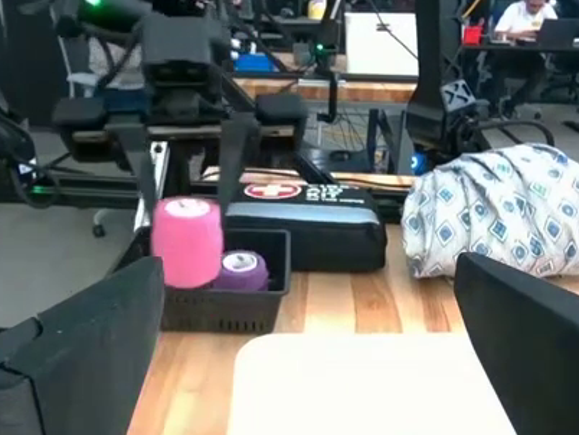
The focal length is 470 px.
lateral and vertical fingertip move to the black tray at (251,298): 32 millimetres left and 152 millimetres down
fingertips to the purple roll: 299 millimetres
